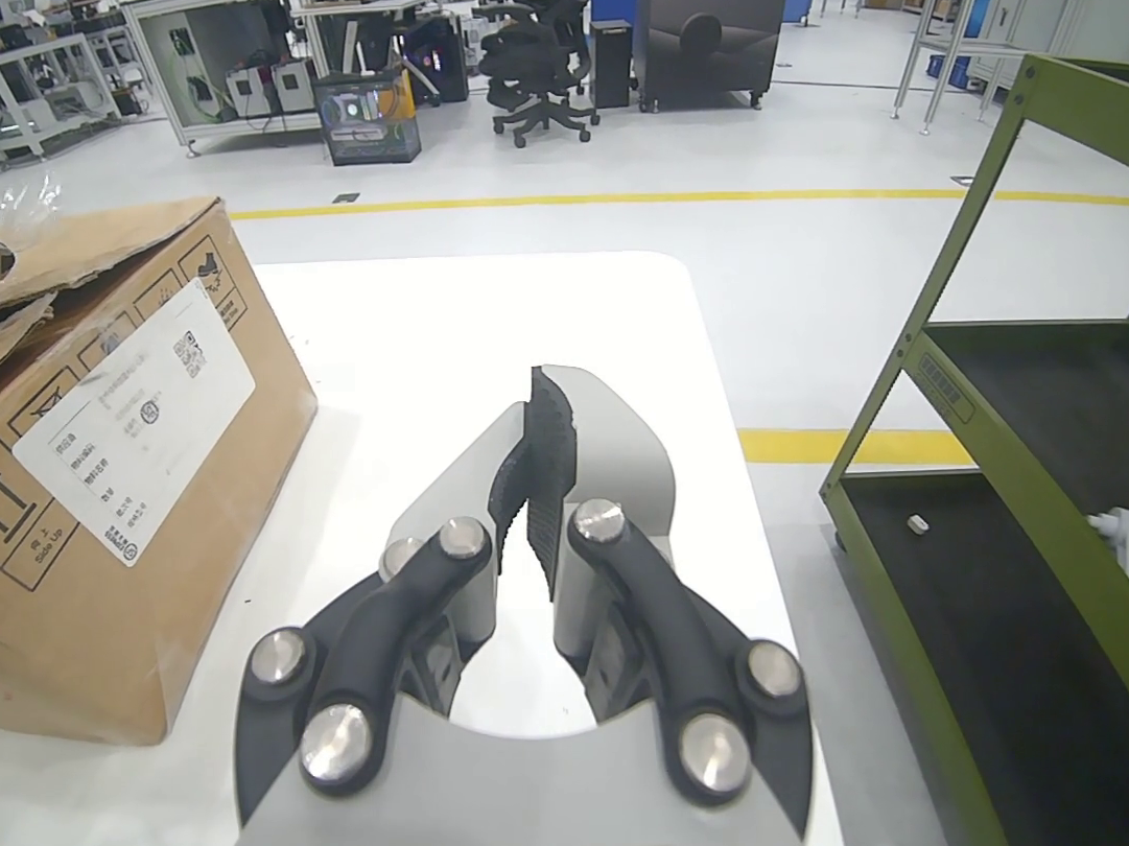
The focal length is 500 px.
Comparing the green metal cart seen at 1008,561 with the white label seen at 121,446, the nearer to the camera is the white label.
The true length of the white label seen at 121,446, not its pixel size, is 11.6 cm.
